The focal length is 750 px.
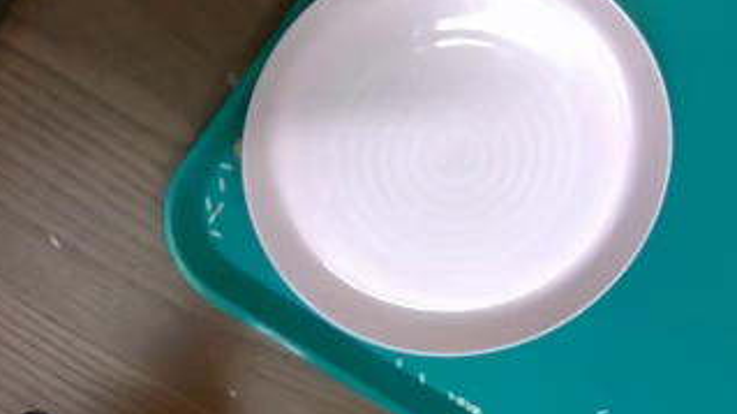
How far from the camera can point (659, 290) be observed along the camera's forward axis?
0.37 meters

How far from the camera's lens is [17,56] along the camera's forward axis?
31.9 centimetres

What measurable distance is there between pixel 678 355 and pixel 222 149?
0.25 meters

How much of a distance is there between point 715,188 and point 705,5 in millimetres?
89

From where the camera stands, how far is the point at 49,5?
1.025 feet

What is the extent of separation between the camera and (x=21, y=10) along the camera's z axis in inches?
12.32

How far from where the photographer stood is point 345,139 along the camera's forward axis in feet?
1.09

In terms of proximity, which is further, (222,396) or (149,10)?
(222,396)

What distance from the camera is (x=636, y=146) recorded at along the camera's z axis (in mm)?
334

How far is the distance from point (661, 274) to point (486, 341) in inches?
3.76

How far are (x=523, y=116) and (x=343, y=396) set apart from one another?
16.8cm

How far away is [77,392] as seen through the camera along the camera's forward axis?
37.8 centimetres

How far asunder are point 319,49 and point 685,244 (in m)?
0.20

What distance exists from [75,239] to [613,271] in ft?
0.81

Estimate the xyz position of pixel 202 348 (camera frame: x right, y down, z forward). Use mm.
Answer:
(-79, 68, 372)

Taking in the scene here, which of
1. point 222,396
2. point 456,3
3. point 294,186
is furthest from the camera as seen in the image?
point 222,396

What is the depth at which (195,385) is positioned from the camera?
1.244 ft

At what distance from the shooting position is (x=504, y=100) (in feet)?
1.08

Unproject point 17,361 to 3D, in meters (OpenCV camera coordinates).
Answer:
(-0.165, 0.073, 0.370)

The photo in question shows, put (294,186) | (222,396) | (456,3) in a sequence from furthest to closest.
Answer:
1. (222,396)
2. (294,186)
3. (456,3)

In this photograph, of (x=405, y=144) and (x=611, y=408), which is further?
(x=611, y=408)

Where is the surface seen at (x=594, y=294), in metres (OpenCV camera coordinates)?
(0.108, 0.042, 0.352)

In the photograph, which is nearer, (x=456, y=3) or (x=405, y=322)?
(x=456, y=3)
